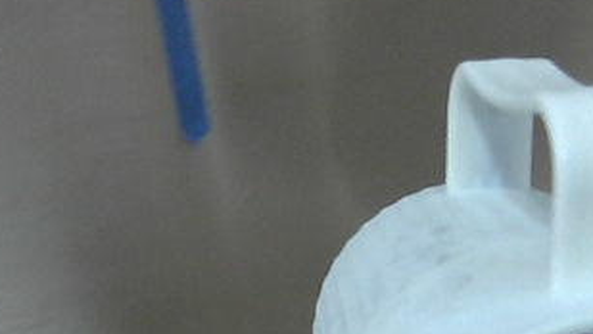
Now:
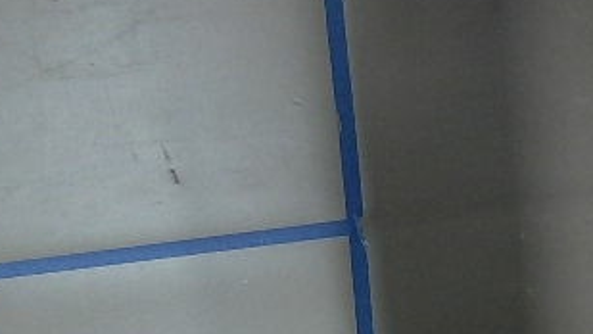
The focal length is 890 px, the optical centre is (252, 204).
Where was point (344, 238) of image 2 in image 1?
out of view
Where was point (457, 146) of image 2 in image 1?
out of view
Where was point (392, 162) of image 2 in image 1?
out of view
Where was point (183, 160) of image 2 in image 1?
out of view
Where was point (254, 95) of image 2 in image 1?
out of view
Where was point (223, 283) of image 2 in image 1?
out of view
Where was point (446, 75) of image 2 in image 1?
out of view
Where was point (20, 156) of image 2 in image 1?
out of view
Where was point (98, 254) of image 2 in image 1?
out of view
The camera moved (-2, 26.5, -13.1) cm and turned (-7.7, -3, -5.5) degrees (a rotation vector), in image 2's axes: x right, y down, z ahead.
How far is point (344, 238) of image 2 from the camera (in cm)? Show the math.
In image 1: out of view, so can't triangulate
Estimated depth: about 53.1 cm
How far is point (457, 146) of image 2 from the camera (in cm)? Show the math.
In image 1: out of view, so can't triangulate
Estimated depth: about 51.3 cm
